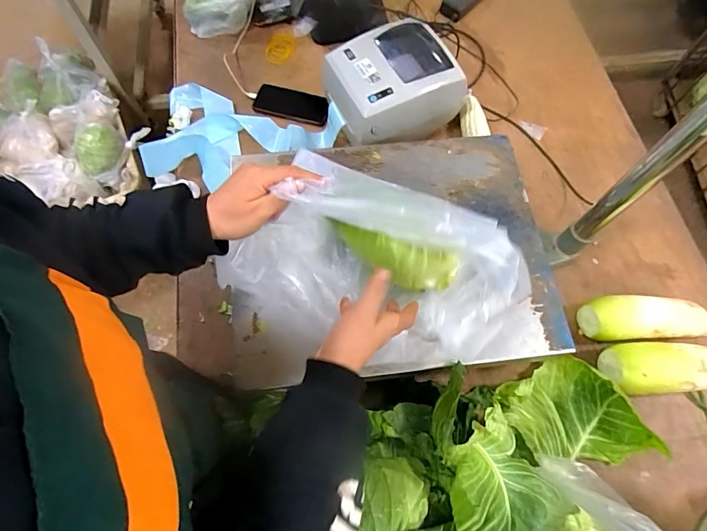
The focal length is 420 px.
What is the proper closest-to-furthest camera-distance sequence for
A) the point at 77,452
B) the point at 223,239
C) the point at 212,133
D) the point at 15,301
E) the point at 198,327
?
the point at 77,452, the point at 15,301, the point at 223,239, the point at 198,327, the point at 212,133

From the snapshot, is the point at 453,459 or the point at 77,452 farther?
the point at 453,459

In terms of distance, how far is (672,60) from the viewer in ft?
5.660

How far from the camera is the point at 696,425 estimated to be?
2.259ft

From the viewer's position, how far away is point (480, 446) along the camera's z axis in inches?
21.81

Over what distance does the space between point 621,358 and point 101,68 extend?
5.519ft

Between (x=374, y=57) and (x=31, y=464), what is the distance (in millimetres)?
767

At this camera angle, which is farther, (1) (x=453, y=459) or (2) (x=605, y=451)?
(2) (x=605, y=451)

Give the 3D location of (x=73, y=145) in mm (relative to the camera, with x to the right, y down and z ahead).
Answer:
(-870, -371, 1316)

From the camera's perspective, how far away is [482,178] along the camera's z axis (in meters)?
0.710

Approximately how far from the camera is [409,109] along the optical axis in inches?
30.19

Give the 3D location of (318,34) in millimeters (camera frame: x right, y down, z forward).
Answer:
(-80, -519, 951)

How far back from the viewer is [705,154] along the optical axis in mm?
1578

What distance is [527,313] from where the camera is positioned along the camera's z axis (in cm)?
63.0

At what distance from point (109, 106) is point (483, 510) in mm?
1511

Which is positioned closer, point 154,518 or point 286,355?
point 154,518

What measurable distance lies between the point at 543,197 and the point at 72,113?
1.381 meters

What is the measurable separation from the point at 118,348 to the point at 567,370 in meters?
0.657

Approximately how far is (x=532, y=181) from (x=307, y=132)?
0.479 meters

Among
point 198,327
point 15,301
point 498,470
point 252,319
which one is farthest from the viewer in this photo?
point 198,327

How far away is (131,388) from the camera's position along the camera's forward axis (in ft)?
0.994

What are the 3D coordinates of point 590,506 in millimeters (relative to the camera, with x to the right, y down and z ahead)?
(291, 296, 521)

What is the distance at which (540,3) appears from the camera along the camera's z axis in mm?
1019
